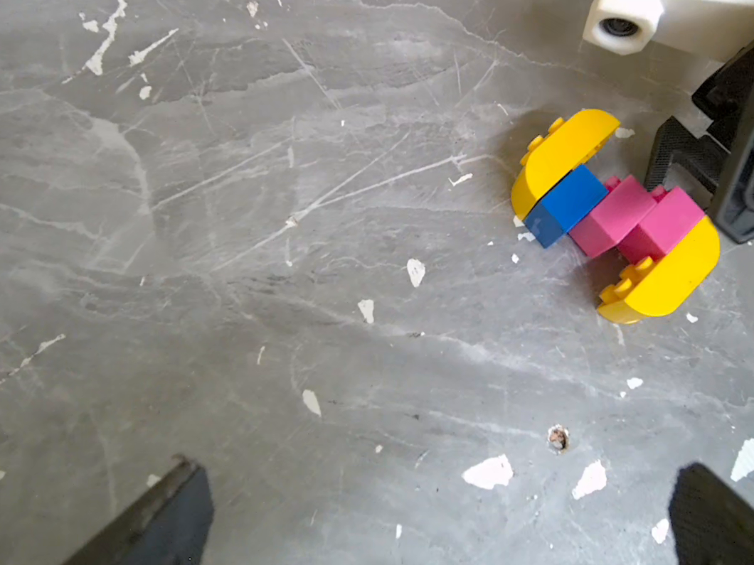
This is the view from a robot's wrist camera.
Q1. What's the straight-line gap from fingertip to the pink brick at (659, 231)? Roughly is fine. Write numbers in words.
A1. Seven inches.

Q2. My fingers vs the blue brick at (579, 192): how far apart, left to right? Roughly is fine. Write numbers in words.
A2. Right three inches.

